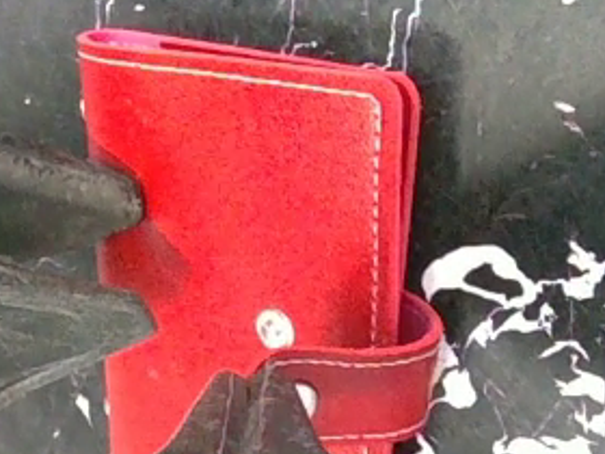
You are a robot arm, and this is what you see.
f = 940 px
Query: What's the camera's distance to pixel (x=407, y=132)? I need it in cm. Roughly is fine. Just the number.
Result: 17
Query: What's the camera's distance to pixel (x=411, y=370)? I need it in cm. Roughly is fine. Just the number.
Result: 16
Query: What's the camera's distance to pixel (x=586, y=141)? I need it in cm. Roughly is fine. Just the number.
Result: 15
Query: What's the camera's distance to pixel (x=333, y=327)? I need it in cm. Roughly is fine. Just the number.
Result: 18
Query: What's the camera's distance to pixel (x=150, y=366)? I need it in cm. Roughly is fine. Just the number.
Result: 21
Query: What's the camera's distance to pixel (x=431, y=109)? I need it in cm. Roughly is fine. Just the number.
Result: 17
